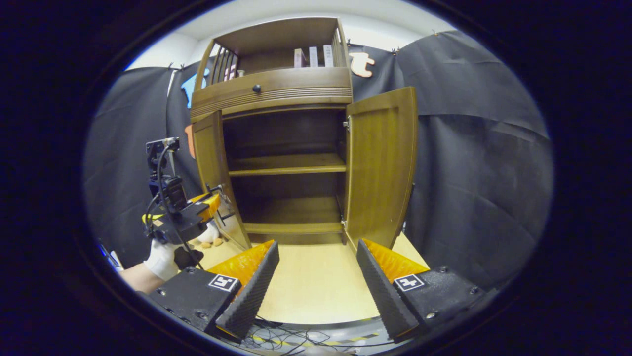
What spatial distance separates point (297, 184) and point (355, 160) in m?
0.530

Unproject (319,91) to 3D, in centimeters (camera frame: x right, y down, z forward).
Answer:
(0.7, -30.0, 39.4)

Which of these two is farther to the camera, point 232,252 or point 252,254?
point 232,252

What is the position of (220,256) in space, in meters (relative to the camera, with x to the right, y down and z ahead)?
(-0.428, 0.376, 0.530)

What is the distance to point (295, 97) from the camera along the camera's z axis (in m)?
0.397

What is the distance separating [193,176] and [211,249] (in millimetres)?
598

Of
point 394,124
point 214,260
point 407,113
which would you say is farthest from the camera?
point 214,260

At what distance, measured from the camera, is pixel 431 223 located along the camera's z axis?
0.809m

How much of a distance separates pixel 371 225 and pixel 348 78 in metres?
0.482

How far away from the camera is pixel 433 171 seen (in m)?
0.802

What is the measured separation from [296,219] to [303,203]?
0.156 meters

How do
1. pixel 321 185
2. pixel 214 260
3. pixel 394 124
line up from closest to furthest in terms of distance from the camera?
pixel 394 124 → pixel 214 260 → pixel 321 185

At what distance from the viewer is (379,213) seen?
0.988 ft

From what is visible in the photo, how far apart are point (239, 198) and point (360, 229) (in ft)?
2.315

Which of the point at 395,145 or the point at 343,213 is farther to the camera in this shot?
the point at 343,213

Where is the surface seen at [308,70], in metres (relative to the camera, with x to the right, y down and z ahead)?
(-0.026, -0.382, 0.367)

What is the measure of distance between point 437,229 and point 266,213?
40.46 inches

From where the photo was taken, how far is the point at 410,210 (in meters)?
1.081

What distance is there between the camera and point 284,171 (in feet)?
1.591

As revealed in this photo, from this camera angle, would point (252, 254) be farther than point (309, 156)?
No

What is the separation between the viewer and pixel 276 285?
42.4 centimetres

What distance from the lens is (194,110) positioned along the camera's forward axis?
1.203 ft

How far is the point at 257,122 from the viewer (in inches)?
29.23
